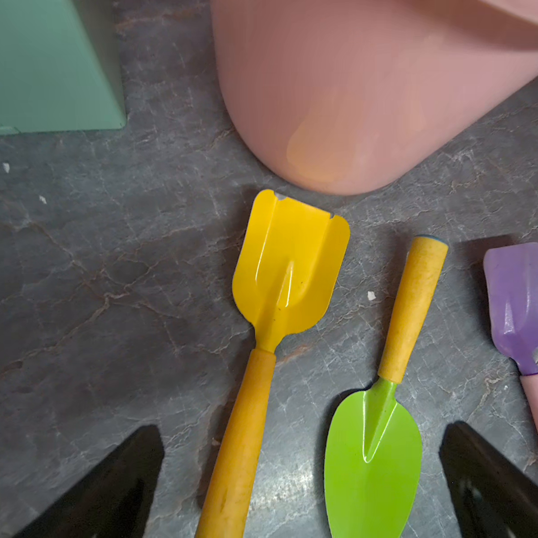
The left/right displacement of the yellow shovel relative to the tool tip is 0.5cm to the left.
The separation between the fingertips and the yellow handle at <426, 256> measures 16.0cm.
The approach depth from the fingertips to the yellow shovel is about 13.9cm.
